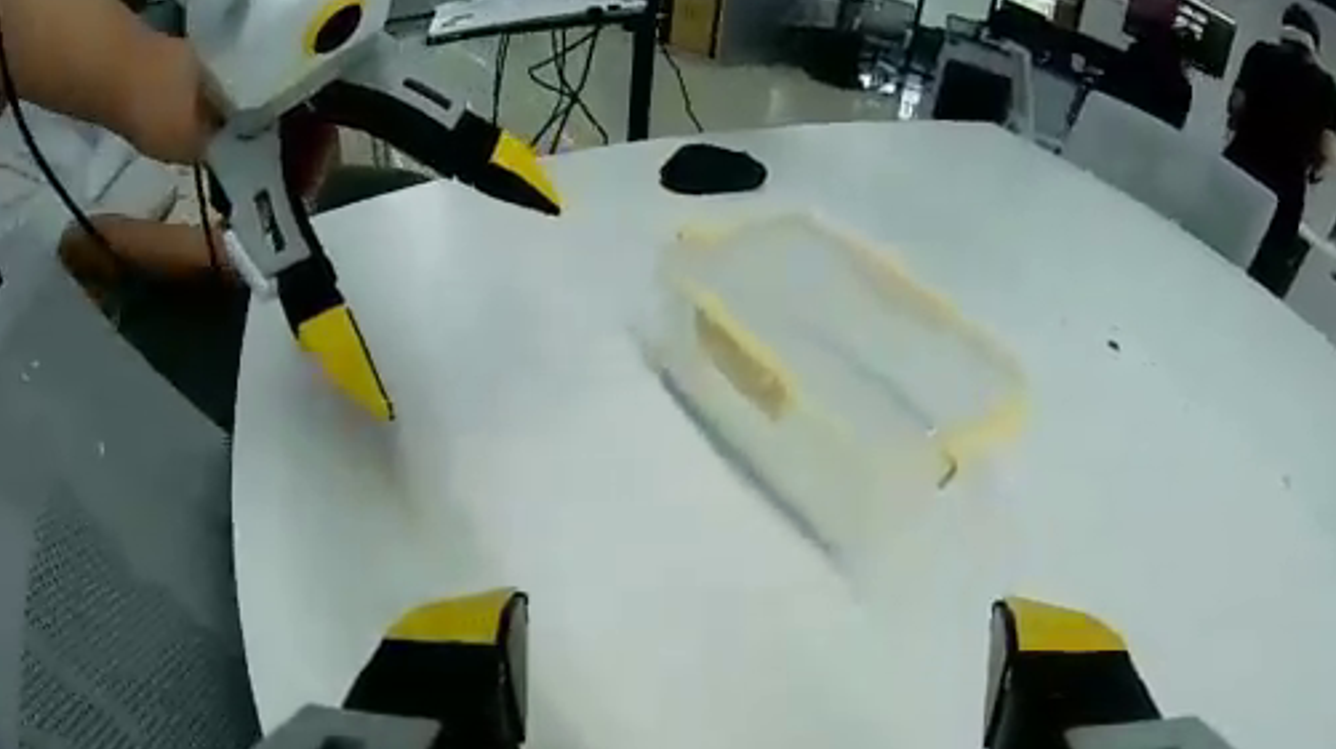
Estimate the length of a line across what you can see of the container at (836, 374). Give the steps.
Real span ≈ 13.4 cm
Opposite edges: (726, 451), (908, 275)
Span in pixels = √((908 - 726)² + (451 - 275)²) = 253 px
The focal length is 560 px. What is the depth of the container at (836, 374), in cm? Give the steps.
Depth = focal length × real span / span in pixels = 560 × 13.4 / 253 = 29.7 cm
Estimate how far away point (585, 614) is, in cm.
19.5
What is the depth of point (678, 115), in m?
3.095
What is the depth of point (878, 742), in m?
0.165
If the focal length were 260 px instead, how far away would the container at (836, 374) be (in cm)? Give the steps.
Depth = focal length × real span / span in pixels = 260 × 13.4 / 253 = 13.8 cm
